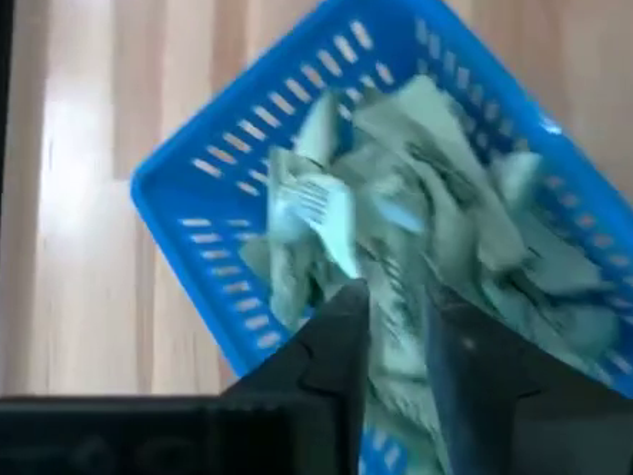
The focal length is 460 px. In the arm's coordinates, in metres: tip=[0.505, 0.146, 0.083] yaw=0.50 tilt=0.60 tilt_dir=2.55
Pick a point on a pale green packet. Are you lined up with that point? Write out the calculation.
Pale green packet: at (396, 379)
Going straight down, the gripper lands at: (414, 306)
Offset right in the image ≈ -0.007 m
Offset up in the image ≈ -0.020 m
Image right, in the arm's axes = (cos(yaw), sin(yaw)) = (cos(0.50), sin(0.50)) = (0.878, 0.479)
Image up, in the arm's axes = (-sin(yaw), cos(yaw)) = (-0.479, 0.878)
Move = offset right × image right + offset up × image up = -0.007 × (0.878, 0.479) + (-0.020) × (-0.479, 0.878) = (0.003, -0.021) m
New position = tip + move = (0.505, 0.146) + (0.003, -0.021) = (0.508, 0.125) m
Length of the move = √(0.003² + (-0.021)²) = 0.021 m
Lined up (within 0.02 m)? 0.021 ≥ 0.02, so no
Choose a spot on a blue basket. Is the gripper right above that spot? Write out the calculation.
Blue basket: at (185, 179)
Going straight down, the gripper lands at: (414, 306)
Offset right in the image ≈ -0.077 m
Offset up in the image ≈ 0.042 m
Image right, in the arm's axes = (cos(yaw), sin(yaw)) = (cos(0.50), sin(0.50)) = (0.878, 0.479)
Image up, in the arm's axes = (-sin(yaw), cos(yaw)) = (-0.479, 0.878)
Move = offset right × image right + offset up × image up = -0.077 × (0.878, 0.479) + 0.042 × (-0.479, 0.878) = (-0.088, 0.000) m
New position = tip + move = (0.505, 0.146) + (-0.088, 0.000) = (0.417, 0.146) m
Length of the move = √((-0.088)² + 0.000²) = 0.088 m
Lined up (within 0.02 m)? 0.088 ≥ 0.02, so no
